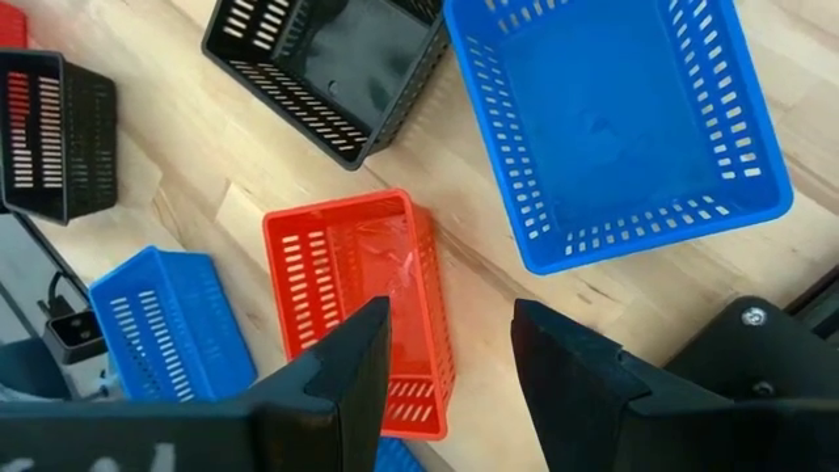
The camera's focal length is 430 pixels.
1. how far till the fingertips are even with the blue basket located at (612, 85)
Around 0.167 m to go.
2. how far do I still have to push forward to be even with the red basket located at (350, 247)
Something like 0.213 m.
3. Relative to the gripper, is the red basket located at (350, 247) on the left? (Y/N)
Y.
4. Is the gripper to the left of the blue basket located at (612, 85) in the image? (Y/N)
Y.
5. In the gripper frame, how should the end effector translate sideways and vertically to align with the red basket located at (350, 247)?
In the tool frame, pointing the fingers straight at the red basket located at (350, 247) calls for a shift of 0.064 m to the left and 0.066 m down.
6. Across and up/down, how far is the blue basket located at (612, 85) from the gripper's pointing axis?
The gripper should go 0.103 m to the right and 0.054 m up.
